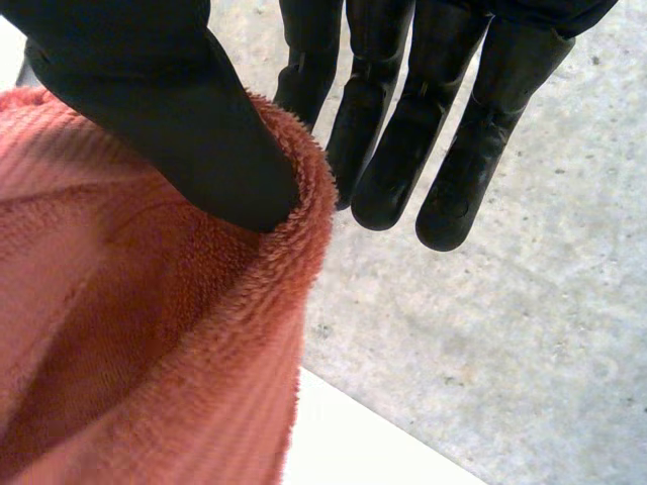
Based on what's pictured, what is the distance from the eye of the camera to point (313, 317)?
2.135 ft

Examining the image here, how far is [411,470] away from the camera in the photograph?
527 millimetres

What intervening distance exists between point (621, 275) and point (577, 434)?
229 millimetres

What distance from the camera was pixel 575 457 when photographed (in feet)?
1.799

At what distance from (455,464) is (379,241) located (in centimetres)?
35.2

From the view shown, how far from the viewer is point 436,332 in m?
0.597

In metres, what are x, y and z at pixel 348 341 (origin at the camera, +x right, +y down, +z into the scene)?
(0.045, 0.162, 0.634)

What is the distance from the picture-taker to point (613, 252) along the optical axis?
1.742 feet

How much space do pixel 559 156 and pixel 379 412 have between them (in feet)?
1.511

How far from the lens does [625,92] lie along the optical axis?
1.719 feet

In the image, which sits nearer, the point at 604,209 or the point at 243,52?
the point at 604,209

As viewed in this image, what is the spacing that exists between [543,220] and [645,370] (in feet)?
0.771

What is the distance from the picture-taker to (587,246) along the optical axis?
53.9cm

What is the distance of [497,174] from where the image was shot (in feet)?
1.868

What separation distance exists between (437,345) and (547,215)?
0.796ft

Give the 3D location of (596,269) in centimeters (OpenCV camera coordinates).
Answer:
(37.7, 4.1, 53.7)

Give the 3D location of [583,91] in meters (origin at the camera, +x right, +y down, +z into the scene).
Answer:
(0.359, -0.201, 0.537)

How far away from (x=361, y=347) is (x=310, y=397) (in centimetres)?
11.0

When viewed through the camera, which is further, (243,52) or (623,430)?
(243,52)

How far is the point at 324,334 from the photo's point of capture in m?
0.645
